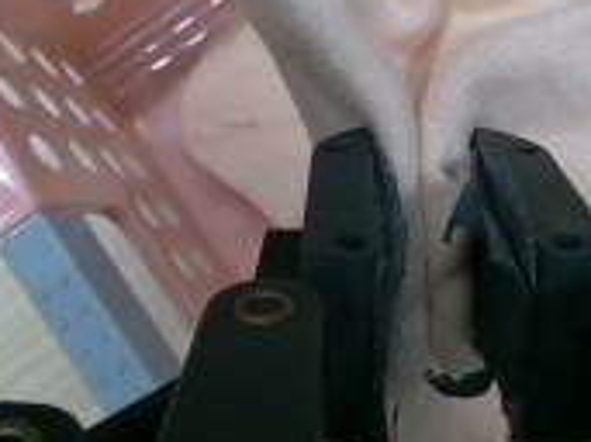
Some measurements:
Compute the norm of the vector from the spot at pixel (565, 409) to the peach sock @ (457, 1).
Answer: 5.2 cm
What's the distance to the peach sock @ (457, 1) from the camera position?
Answer: 9.4 cm
Depth to the spot at pixel (209, 184), please.
Answer: 21.7 cm
What distance is the spot at pixel (551, 25) from the camera at?
Answer: 9.1 cm
How far away does the spot at pixel (216, 202) sit from the point where this was shot?
Answer: 21.7 cm
From this vantage point, how far off is the spot at pixel (254, 88)?
Answer: 21.0 cm
How far is the spot at pixel (582, 371) from where the picture was taken?
Answer: 7.2 cm
Please tell me the depth of the spot at pixel (565, 409) as seen from the camera.
Answer: 7.4 cm
